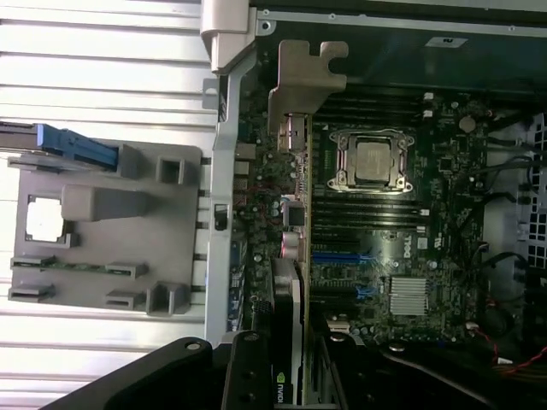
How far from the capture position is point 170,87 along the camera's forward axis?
1.370 ft

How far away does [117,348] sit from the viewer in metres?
0.421

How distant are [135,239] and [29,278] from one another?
139 millimetres

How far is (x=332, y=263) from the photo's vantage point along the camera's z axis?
0.402m

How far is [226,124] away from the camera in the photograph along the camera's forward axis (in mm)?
265

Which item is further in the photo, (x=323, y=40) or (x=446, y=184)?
(x=446, y=184)

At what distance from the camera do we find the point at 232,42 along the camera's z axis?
0.251 meters

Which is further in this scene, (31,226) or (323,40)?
(31,226)

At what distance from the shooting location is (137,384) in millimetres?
79

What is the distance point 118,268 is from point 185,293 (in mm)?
83

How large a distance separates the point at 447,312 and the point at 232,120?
13.49 inches

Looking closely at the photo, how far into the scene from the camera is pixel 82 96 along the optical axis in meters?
0.417

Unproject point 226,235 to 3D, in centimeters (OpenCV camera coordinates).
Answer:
(-3.4, 2.0, 25.0)

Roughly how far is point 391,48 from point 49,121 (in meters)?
0.405

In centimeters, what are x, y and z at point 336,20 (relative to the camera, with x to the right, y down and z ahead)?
(4.8, -14.2, 25.1)

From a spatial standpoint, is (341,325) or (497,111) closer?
(341,325)

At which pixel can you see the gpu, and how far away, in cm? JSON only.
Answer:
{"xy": [288, 291], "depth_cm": 14.0}

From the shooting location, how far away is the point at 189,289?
417 millimetres
